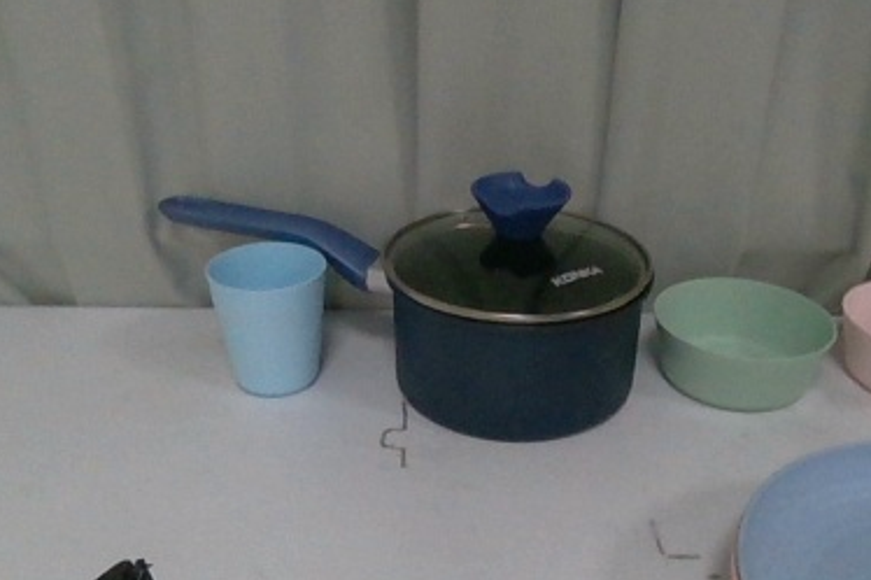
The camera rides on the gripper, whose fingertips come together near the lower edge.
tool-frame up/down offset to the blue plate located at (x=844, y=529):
Down 0.244 metres.
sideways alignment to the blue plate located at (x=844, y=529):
Right 0.208 metres.
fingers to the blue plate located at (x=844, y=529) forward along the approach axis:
0.303 metres.
